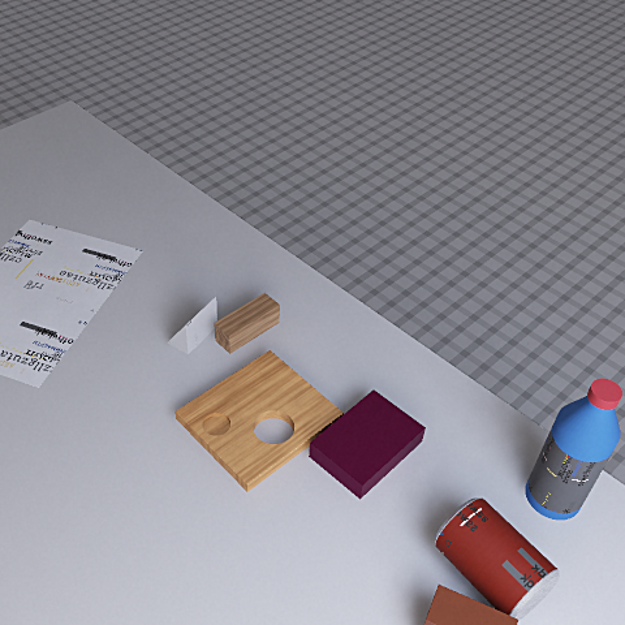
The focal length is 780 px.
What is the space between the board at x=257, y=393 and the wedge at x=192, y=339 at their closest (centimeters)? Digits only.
7.8
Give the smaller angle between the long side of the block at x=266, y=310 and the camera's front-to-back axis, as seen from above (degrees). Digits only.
43
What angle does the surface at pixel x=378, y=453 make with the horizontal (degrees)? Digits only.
0
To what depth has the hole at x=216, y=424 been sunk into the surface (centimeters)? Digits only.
0.7
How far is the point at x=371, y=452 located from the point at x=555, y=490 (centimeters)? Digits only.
20.5
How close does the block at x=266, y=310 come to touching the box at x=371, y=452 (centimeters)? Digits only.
18.7
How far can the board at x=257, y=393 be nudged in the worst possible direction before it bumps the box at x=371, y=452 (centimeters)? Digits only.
0.7
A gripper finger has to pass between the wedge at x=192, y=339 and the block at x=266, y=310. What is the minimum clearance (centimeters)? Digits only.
1.5
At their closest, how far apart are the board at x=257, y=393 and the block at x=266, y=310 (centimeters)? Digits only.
4.1
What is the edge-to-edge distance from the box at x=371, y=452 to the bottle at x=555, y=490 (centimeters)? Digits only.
12.9
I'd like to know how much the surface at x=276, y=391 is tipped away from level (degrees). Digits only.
0
